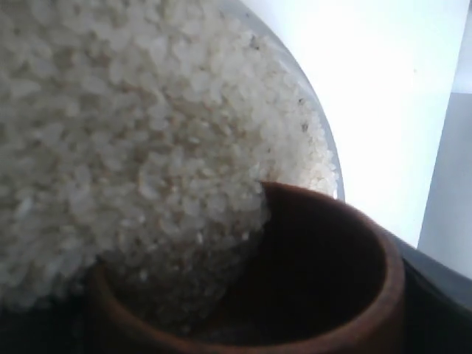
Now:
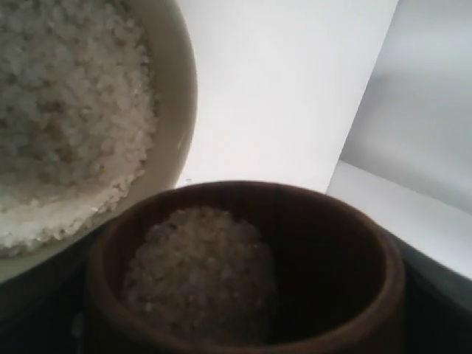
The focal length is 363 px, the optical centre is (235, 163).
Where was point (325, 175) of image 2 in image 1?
[462, 26]
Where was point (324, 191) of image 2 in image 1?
[463, 51]
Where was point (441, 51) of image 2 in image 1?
out of view
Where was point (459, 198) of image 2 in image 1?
out of view
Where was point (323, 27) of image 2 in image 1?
out of view
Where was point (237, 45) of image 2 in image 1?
out of view
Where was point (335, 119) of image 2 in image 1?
out of view
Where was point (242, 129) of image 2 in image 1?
out of view
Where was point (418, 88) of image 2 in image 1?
out of view
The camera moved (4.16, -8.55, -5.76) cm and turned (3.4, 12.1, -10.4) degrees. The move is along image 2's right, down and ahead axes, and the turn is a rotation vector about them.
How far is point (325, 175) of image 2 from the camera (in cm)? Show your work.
Match in image 1: (462, 26)
Lens distortion: small
Corrected for the turn = (462, 26) rotated by (-3.4, -12.1, 10.4) degrees = (380, 94)
Disparity in y = 94 - 175 = -81 px
Pixels from centre = 94 - 163 = -69 px
Depth = (focal length * move down - pixels from centre * move ahead) / disparity = (363 * (-8.55) - (-69) * (-5.76)) / (-81) = (-3103.65 - 397.44) / (-81) = -3501.09 / (-81) = 43.2 cm
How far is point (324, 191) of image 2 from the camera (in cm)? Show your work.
Match in image 1: (463, 51)
Lens distortion: small
Corrected for the turn = (463, 51) rotated by (-3.4, -12.1, 10.4) degrees = (378, 116)
Disparity in y = 116 - 191 = -75 px
Pixels from centre = 116 - 163 = -47 px
Depth = (focal length * move down - pixels from centre * move ahead) / disparity = (363 * (-8.55) - (-47) * (-5.76)) / (-75) = (-3103.65 - 270.72) / (-75) = -3374.37 / (-75) = 45.0 cm
